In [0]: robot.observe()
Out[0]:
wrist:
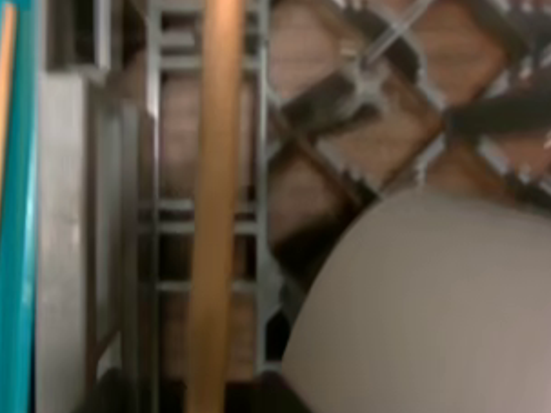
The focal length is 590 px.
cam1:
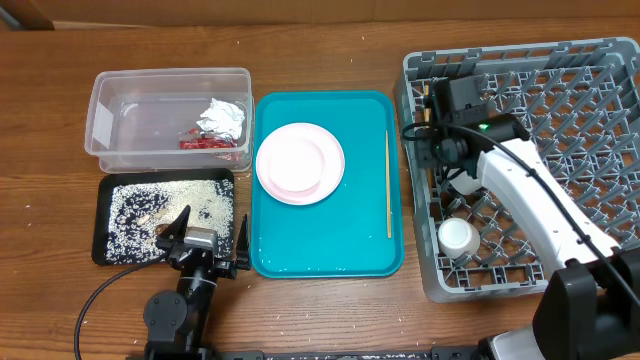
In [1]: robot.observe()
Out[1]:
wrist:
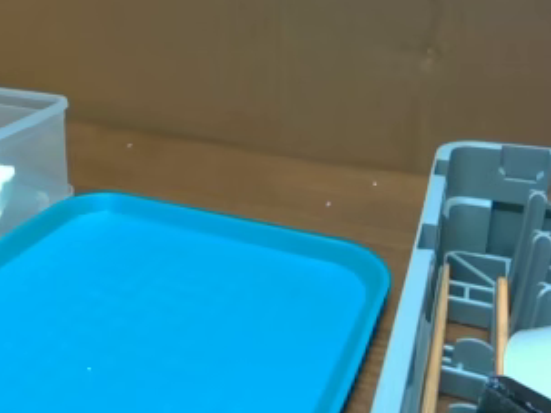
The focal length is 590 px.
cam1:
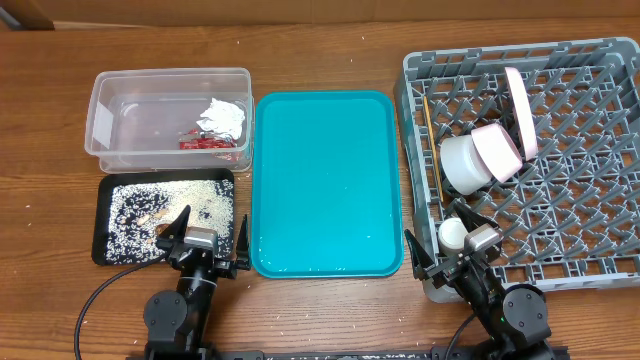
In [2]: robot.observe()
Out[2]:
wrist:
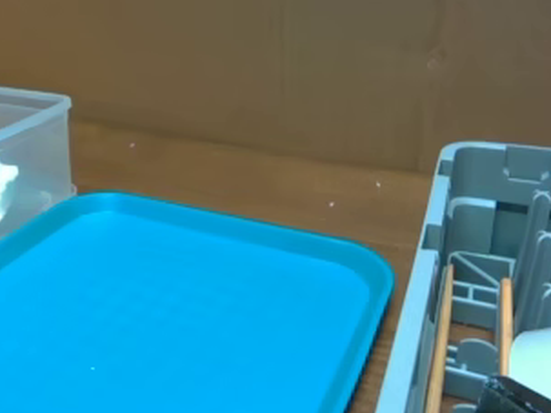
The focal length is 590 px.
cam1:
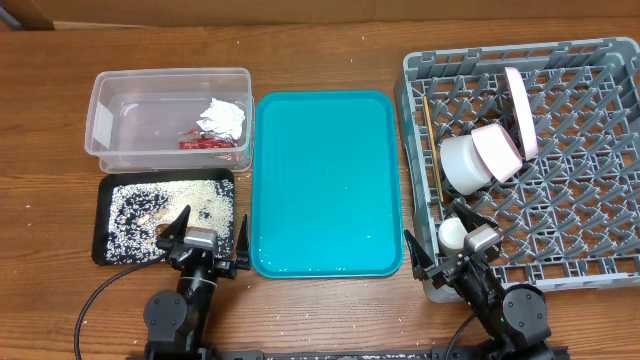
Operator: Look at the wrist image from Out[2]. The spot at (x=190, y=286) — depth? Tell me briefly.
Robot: That's 440 mm.
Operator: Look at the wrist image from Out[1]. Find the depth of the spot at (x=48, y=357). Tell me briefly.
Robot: 365 mm.
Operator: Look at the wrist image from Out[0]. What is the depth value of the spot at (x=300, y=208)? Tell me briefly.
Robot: 203 mm or so.
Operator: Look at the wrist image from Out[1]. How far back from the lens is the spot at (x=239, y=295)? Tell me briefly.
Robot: Close to 433 mm.
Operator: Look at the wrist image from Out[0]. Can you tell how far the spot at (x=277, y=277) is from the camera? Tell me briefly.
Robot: Maybe 204 mm.
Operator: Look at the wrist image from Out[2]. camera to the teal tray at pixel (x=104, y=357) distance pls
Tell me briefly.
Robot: Somewhere near 367 mm.
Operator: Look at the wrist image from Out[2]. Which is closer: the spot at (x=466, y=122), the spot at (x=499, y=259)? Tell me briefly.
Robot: Should be the spot at (x=499, y=259).
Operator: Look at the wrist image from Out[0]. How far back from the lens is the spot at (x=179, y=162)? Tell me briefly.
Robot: Looks like 199 mm.
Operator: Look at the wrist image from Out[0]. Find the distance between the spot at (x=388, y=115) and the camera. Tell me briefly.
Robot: The depth is 205 mm.
